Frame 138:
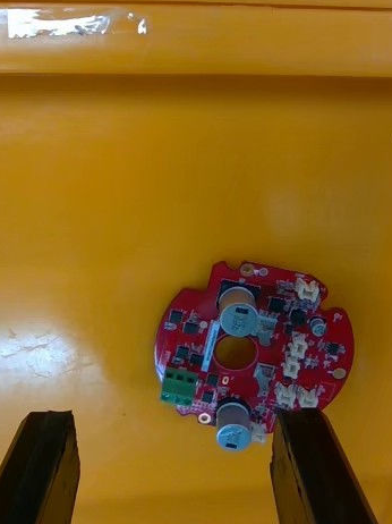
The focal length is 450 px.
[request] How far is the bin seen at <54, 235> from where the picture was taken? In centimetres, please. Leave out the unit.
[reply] 18.4
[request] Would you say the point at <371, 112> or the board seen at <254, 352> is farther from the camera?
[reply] board seen at <254, 352>
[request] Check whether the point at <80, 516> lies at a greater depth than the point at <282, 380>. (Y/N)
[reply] Y
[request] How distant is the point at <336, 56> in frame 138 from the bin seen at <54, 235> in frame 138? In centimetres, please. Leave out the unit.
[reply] 12.9
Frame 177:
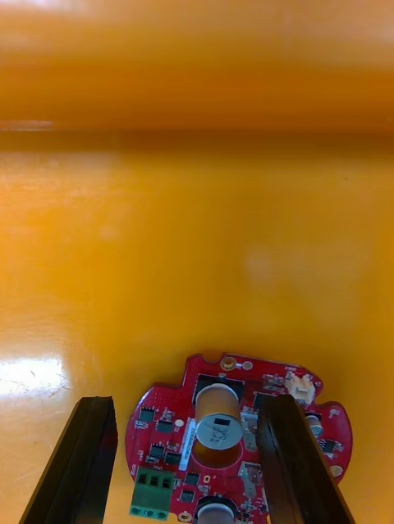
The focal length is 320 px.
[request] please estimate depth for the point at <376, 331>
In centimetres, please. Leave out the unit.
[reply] 13.1
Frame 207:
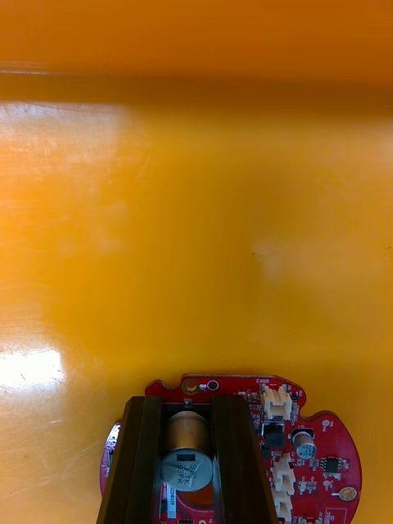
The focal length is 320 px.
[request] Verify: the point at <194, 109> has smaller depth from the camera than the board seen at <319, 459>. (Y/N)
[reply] Y
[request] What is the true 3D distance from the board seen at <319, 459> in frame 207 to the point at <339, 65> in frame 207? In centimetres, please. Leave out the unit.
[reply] 12.3
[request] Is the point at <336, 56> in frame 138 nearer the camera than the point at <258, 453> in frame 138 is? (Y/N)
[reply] Y
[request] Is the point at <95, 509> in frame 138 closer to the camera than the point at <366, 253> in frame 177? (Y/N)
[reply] N
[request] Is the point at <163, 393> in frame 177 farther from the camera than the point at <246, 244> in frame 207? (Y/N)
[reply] Y
